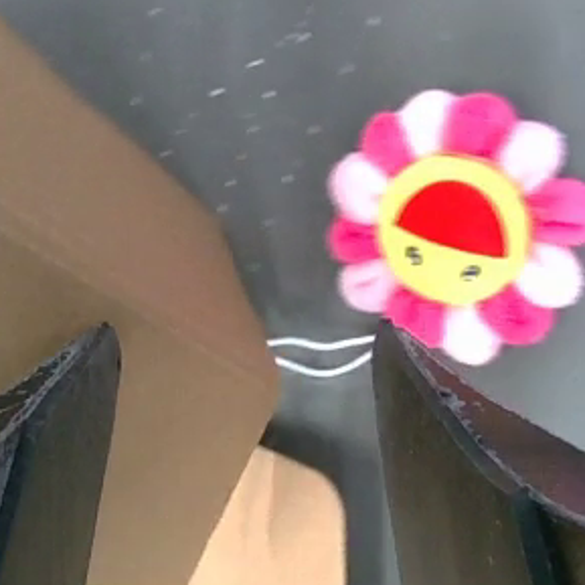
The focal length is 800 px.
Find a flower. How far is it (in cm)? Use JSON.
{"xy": [456, 235], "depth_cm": 20.5}
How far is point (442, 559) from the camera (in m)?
0.096
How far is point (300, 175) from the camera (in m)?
0.243
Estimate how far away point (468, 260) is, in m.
0.205
